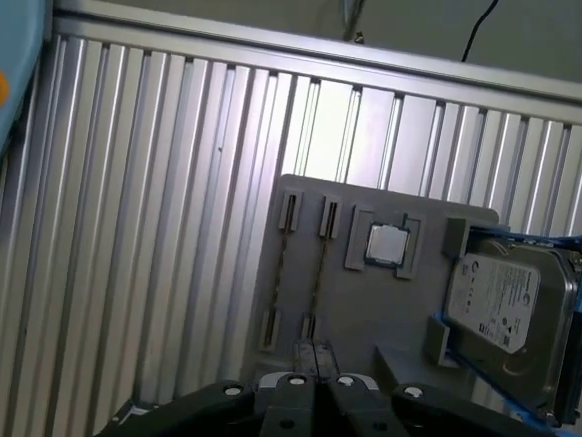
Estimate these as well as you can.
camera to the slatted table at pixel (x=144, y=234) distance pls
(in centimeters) 37 cm
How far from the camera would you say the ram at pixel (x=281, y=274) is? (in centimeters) 36 cm
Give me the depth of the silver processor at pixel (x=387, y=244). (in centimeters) 35 cm
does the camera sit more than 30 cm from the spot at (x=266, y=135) yep
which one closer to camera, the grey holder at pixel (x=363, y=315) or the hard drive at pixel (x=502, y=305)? the hard drive
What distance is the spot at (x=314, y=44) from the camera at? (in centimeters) 37 cm
